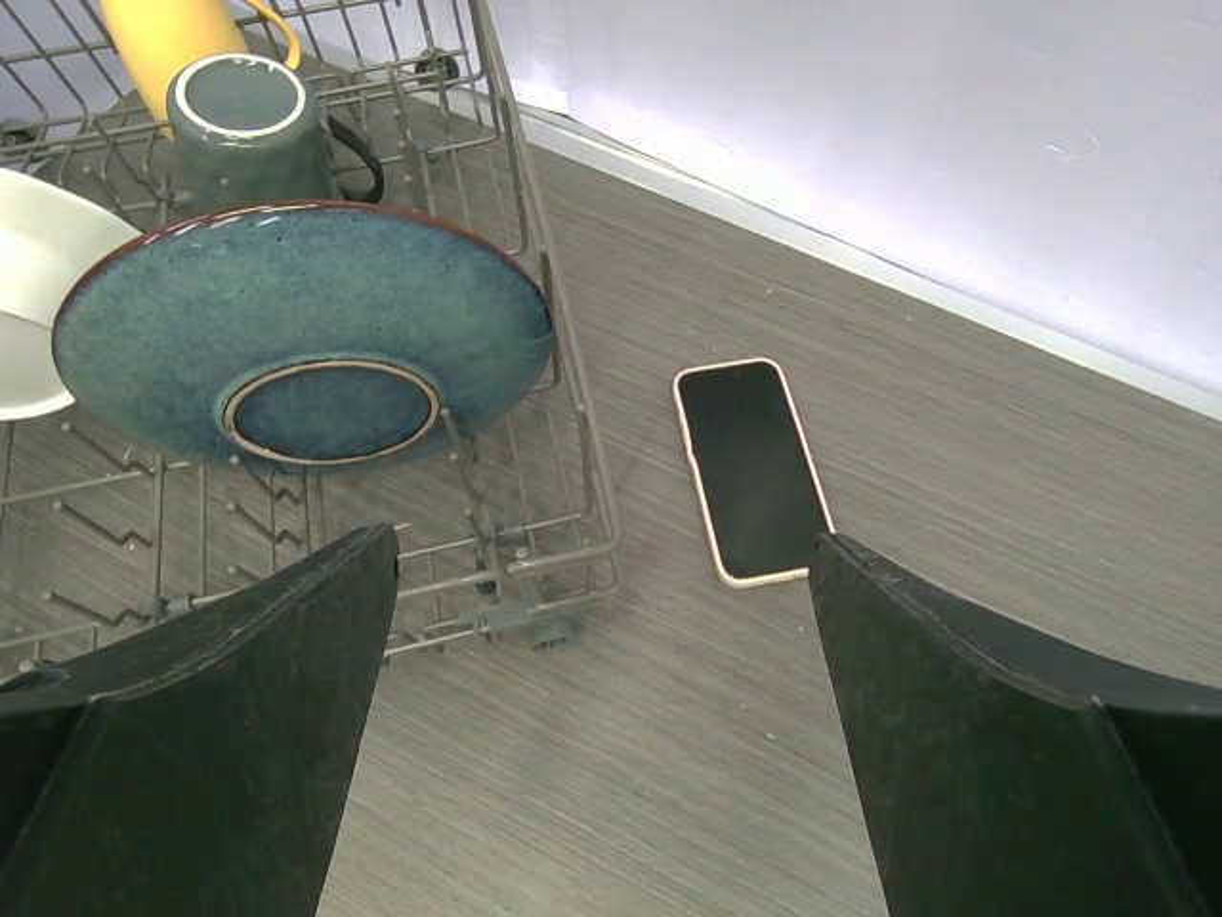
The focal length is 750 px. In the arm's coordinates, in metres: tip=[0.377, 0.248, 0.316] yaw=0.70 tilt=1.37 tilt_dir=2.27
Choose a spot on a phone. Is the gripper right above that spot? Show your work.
Phone: pixel (753, 469)
Where the gripper would land: (604, 745)
Gap right in the image ≈ 0.092 m
Gap up in the image ≈ 0.164 m
Image right, in the arm's axes = (cos(yaw), sin(yaw)) = (cos(0.70), sin(0.70)) = (0.765, 0.644)
Image up, in the arm's axes = (-sin(yaw), cos(yaw)) = (-0.644, 0.765)
Move = gap right × image right + gap up × image up = 0.092 × (0.765, 0.644) + 0.164 × (-0.644, 0.765) = (-0.035, 0.185) m
Goal = tip + move = (0.377, 0.248) + (-0.035, 0.185) = (0.342, 0.433) m
Length of the move = √((-0.035)² + 0.185²) = 0.188 m
Lined up (within 0.02 m)? 0.188 ≥ 0.02, so no
